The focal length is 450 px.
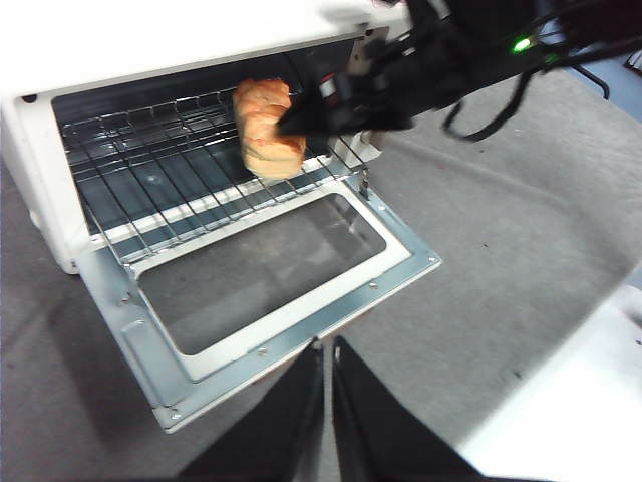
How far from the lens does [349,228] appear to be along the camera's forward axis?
1.674ft

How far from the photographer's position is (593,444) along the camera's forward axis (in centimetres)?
41.2

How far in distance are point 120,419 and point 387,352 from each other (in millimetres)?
227

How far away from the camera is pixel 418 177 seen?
59.3 cm

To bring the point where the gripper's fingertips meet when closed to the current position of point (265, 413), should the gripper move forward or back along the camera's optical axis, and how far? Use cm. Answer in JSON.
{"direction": "back", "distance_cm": 4.1}

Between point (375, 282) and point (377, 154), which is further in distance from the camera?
point (377, 154)

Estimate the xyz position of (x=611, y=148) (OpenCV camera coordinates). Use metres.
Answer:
(0.463, -0.153, 0.750)

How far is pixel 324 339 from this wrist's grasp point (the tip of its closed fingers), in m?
0.271

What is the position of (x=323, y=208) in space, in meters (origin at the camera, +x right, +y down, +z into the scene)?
(-0.006, -0.038, 0.520)

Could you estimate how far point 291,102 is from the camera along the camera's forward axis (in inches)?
16.74

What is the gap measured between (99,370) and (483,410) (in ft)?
1.065

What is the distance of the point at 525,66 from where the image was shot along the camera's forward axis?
0.302 metres

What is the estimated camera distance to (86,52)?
0.863ft

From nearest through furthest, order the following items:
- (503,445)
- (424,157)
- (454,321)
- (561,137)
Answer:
(503,445) < (454,321) < (424,157) < (561,137)

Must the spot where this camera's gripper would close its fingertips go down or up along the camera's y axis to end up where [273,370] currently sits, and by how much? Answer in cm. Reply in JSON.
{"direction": "down", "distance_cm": 6.8}

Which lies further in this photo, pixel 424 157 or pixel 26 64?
pixel 424 157

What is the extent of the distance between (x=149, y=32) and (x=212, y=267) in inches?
8.51

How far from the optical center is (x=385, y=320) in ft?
1.461

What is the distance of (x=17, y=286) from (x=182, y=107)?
0.233 meters

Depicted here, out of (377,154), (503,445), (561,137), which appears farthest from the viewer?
(561,137)

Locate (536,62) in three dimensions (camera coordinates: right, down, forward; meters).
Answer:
(0.134, -0.116, 0.297)

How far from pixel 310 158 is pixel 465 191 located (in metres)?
0.228

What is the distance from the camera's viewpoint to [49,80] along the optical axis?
0.247 m

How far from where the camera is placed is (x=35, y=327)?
365mm

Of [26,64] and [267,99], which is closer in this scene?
[26,64]

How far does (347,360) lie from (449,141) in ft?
1.980

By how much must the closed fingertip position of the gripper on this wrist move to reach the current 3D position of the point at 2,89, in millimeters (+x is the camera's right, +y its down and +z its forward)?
(-172, -109, 115)
